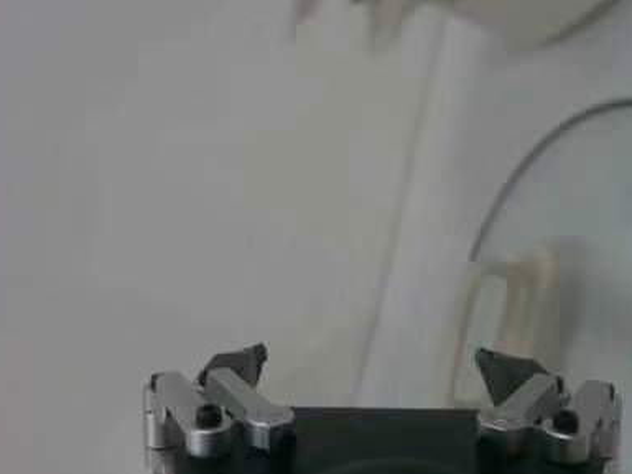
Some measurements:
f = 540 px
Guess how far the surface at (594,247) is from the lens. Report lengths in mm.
300 mm

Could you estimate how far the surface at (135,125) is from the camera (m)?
0.647 m

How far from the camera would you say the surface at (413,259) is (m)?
0.589 m

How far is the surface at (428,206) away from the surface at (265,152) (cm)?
21.5 cm

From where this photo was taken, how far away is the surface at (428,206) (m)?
0.575 m

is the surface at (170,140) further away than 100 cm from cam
no

